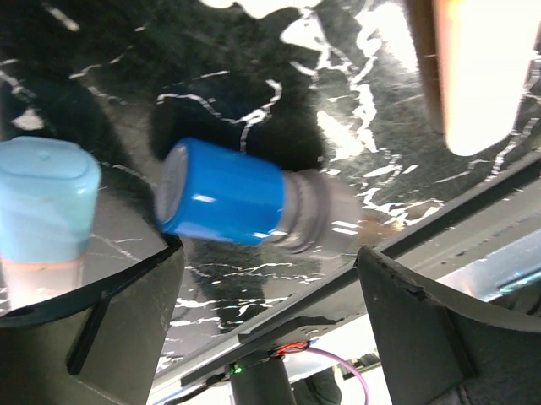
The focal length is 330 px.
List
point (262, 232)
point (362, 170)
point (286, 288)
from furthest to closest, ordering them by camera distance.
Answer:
point (286, 288), point (362, 170), point (262, 232)

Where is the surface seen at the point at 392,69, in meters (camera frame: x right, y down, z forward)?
(0.037, -0.042, 0.100)

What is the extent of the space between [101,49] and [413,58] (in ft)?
0.279

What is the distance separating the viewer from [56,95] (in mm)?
76

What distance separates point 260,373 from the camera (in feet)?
1.109

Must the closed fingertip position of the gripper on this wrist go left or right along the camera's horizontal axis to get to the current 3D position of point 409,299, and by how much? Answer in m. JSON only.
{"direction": "right", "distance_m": 0.041}

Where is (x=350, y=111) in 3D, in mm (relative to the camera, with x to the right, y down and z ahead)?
(26, -31, 109)

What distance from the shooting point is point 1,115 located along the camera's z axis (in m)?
0.076

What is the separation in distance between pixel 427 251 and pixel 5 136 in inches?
10.32

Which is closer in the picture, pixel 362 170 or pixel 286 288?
pixel 362 170

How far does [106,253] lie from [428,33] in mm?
139

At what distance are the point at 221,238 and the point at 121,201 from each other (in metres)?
0.038

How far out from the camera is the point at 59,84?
0.075m

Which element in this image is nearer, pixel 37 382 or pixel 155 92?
pixel 37 382

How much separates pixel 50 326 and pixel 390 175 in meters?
0.136

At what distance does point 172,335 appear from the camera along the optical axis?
0.252 m

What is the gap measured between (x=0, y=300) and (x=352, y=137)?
163 millimetres

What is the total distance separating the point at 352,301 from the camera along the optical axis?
0.315m

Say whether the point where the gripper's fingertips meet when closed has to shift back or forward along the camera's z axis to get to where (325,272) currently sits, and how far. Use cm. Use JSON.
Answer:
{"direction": "forward", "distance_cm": 8.5}

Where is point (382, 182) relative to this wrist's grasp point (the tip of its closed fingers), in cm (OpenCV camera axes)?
(5.4, -3.0, 0.5)

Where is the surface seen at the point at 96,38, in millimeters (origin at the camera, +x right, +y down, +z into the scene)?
(-37, -36, 69)

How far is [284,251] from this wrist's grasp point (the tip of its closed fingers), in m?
0.037

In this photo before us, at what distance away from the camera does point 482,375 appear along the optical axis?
0.063 meters

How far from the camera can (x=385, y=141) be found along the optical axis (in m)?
0.128

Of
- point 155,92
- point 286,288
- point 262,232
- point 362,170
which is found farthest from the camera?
point 286,288

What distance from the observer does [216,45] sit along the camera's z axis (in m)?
0.078
